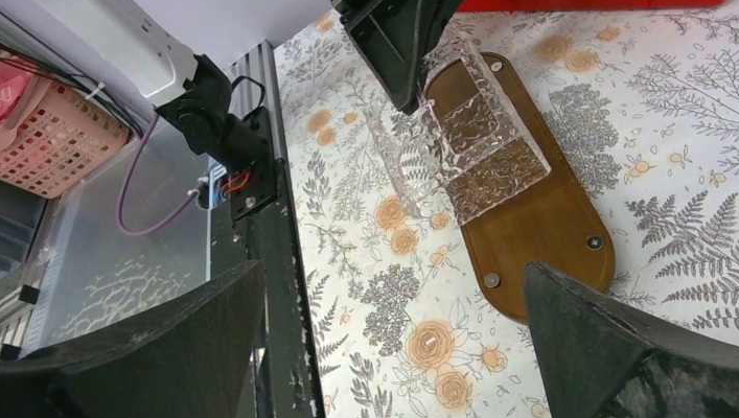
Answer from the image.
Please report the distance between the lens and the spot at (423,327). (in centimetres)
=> I'd estimate 37.7 centimetres.
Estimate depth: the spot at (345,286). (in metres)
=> Approximately 0.443 metres.
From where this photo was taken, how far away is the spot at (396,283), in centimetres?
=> Looks like 41.4 centimetres.
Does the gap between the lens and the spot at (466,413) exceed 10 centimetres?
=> Yes
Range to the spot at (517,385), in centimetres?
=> The spot at (517,385) sits about 31.4 centimetres away.
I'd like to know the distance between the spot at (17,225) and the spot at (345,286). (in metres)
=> Somewhere around 0.826 metres.
